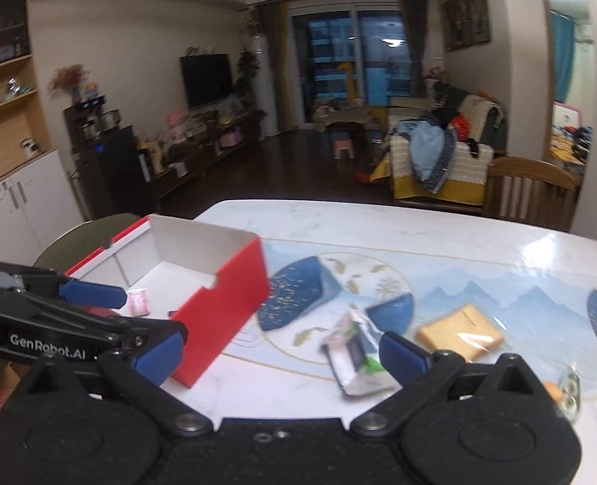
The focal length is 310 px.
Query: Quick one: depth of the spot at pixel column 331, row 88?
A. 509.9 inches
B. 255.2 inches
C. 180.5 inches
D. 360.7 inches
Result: C
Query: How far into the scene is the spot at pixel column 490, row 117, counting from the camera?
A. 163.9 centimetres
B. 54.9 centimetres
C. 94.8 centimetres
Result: A
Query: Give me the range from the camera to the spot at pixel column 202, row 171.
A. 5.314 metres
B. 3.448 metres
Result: B
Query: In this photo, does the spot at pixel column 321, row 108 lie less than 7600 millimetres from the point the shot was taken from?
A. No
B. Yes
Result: B
